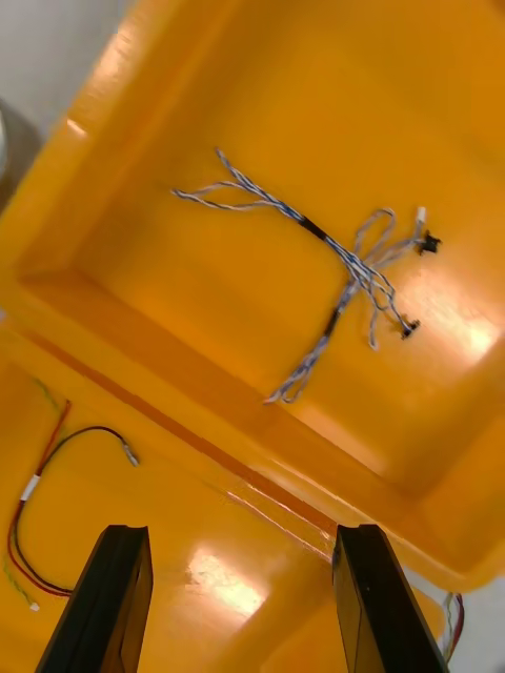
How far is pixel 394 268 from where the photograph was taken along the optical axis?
0.266 m

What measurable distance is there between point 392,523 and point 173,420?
0.498 ft

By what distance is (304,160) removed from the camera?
0.247 metres

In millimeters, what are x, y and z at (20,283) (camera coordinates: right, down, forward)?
(-106, -25, 196)

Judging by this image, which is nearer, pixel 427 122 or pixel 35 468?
pixel 427 122

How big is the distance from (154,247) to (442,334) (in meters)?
0.199

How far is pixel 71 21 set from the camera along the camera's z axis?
225 millimetres

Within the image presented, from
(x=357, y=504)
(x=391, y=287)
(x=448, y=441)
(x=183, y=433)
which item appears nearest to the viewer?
(x=183, y=433)

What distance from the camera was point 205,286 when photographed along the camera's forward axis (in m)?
0.264

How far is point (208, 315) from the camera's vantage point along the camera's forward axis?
269 millimetres

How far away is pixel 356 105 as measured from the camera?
241 millimetres

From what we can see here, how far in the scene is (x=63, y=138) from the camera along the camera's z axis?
0.180 m

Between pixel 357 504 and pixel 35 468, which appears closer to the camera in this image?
pixel 357 504

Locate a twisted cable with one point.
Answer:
[312,227]

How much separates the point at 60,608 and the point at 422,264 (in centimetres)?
36.9

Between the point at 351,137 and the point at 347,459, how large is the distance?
209mm

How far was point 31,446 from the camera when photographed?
0.934 feet

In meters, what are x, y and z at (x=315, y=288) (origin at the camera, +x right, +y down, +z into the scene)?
(0.046, -0.031, 0.267)
